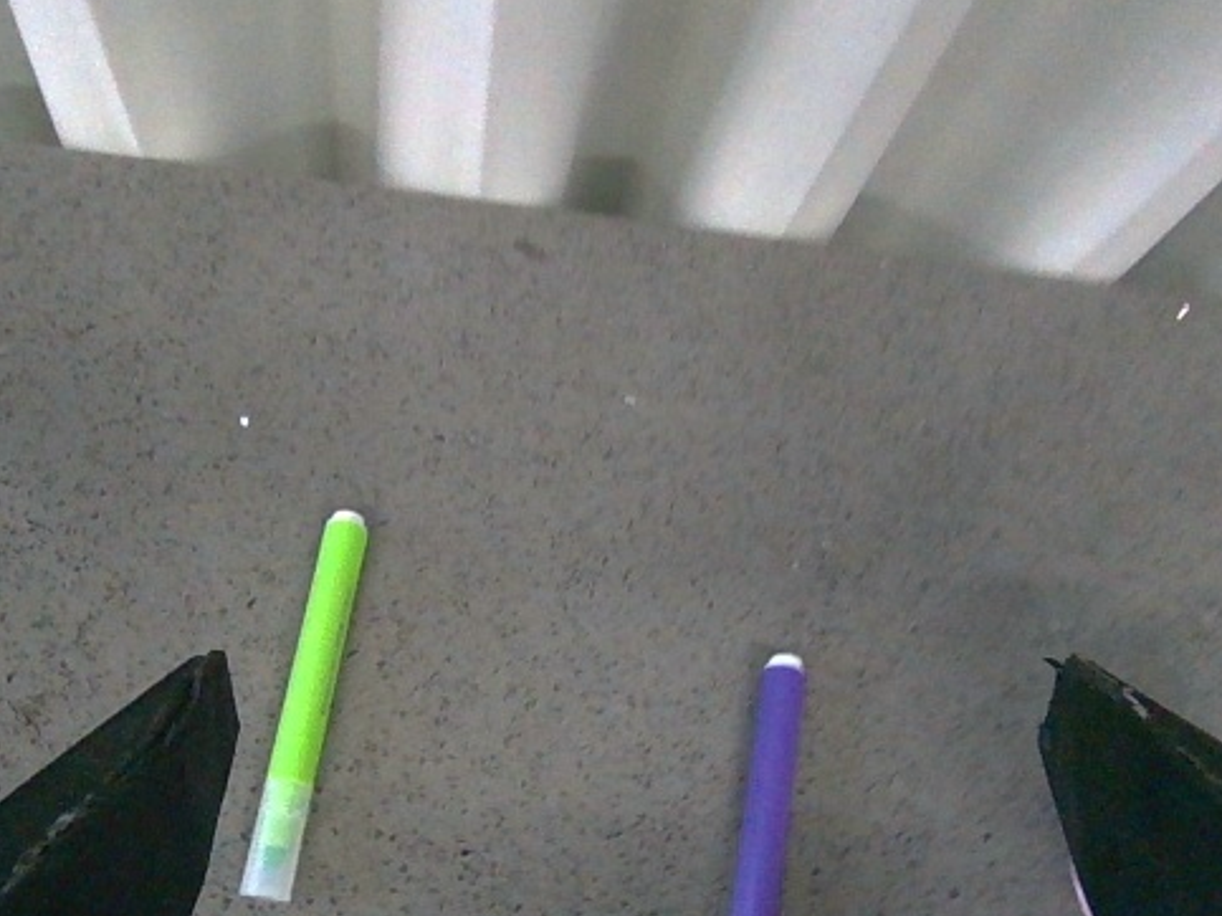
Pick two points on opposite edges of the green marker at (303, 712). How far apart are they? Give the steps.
Actual span ≈ 13.3 cm
Opposite edges: (264, 896), (347, 513)
Span in pixels = √((347 − 264)² + (896 − 513)²) = 392 px
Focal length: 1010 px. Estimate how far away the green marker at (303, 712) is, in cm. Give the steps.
Distance from the camera = focal length × actual span / span in pixels = 1010 × 13.3 / 392 = 34.3 cm
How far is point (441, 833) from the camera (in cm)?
33.5
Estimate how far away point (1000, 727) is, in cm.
38.5
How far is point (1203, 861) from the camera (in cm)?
7.9
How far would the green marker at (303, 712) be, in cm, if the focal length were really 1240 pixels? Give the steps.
Distance from the camera = focal length × actual span / span in pixels = 1240 × 13.3 / 392 = 42.1 cm
